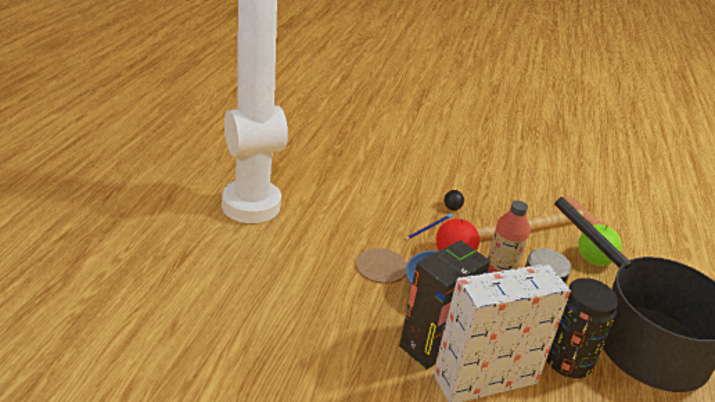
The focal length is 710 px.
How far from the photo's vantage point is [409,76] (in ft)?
6.516

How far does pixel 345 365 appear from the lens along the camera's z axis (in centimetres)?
108.0

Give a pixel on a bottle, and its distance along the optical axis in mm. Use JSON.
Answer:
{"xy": [509, 239], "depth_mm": 1242}

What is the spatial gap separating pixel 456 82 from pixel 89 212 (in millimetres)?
1085

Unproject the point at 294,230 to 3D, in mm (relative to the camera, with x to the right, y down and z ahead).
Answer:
(-116, 54, 1336)

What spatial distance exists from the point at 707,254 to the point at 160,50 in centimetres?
143.9

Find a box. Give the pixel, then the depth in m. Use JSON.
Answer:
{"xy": [499, 331], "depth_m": 0.980}

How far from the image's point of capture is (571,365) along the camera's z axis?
1.085 meters

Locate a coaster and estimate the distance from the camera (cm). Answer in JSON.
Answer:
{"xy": [381, 265], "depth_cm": 127.6}

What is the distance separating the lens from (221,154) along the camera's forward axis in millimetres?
1524

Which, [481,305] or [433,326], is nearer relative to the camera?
[481,305]

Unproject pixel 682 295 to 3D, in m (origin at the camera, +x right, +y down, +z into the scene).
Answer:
(0.573, 0.168, 1.218)

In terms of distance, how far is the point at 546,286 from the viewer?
3.230 ft

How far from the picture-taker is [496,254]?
127.2cm

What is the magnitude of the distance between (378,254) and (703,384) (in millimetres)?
583

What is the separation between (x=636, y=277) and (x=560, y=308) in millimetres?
300

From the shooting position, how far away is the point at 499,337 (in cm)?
98.8

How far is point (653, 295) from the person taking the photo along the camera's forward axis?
48.96 inches
